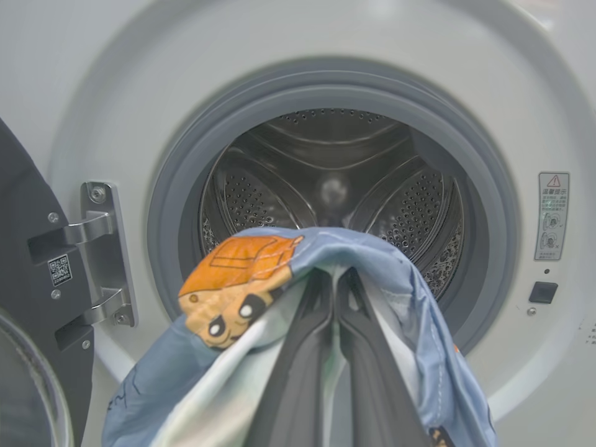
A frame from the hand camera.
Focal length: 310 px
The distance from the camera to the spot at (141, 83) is 220 millimetres.
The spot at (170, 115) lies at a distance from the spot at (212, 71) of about 45 millimetres.
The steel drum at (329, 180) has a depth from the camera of 529 millimetres.
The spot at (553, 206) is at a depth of 228 millimetres.
